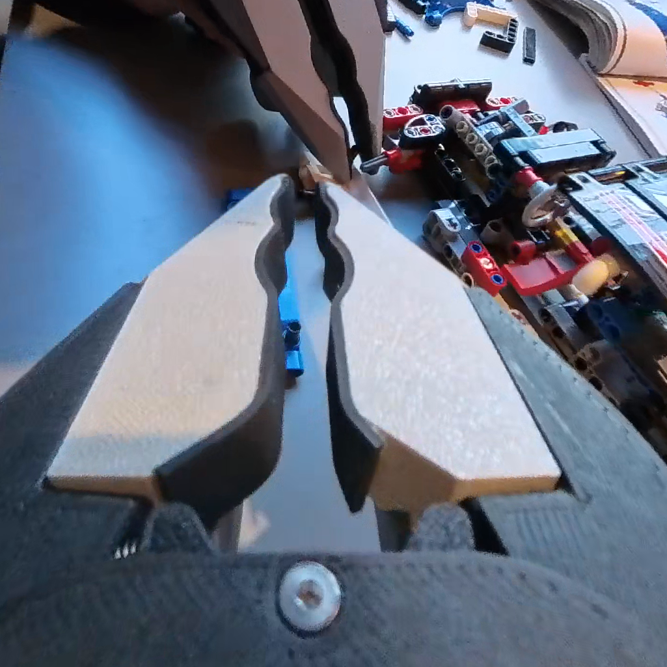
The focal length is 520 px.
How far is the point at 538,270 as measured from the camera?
8.53 inches

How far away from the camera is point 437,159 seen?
0.802ft

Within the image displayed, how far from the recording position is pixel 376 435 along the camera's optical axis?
0.242 ft

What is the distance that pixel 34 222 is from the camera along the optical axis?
0.204 m

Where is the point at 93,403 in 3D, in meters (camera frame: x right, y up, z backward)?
(-0.034, -0.008, -0.075)

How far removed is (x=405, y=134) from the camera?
0.775 ft

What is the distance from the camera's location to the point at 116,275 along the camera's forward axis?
0.660 feet

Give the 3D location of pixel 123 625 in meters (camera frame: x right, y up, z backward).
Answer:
(-0.020, -0.025, -0.053)

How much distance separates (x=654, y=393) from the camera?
168mm

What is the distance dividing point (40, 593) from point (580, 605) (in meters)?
0.053

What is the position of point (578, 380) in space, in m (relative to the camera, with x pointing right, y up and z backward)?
(0.036, -0.005, -0.084)

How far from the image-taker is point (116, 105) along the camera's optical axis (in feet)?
0.808

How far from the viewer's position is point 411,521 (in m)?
0.078
